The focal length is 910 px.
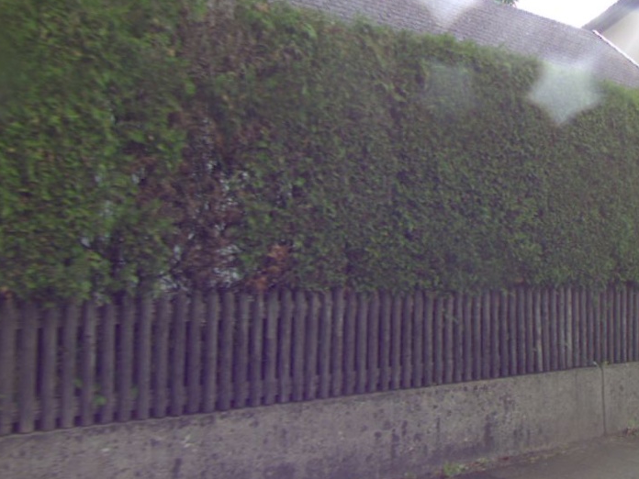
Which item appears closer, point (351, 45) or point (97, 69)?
point (97, 69)

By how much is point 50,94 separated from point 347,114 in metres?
1.71

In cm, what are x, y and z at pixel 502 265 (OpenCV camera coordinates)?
(119, 16, 580)

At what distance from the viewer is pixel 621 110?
6.62 metres

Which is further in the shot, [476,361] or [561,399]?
[561,399]

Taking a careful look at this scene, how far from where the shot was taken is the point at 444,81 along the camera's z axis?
218 inches

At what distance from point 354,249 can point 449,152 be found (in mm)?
902

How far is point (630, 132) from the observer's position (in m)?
6.67

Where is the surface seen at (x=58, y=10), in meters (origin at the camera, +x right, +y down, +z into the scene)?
(-1.10, -0.93, 3.98)

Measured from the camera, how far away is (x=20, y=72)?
387 centimetres

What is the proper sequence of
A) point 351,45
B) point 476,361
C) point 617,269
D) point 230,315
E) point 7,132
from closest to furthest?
1. point 7,132
2. point 230,315
3. point 351,45
4. point 476,361
5. point 617,269

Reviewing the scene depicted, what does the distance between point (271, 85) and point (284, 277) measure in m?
0.96

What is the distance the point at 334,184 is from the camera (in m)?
4.93

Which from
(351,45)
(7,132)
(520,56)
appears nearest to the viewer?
(7,132)

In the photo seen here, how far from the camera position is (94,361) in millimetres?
4153

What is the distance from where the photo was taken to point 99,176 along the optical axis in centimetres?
411

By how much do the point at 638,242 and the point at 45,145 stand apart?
15.0ft

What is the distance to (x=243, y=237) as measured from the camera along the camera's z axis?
4.58m

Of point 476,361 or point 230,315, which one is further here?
point 476,361

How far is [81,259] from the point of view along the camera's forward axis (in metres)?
4.07

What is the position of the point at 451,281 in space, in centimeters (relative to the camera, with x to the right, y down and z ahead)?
(82, 25, 556)

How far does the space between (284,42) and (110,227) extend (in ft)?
4.46

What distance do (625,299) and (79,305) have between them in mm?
4360
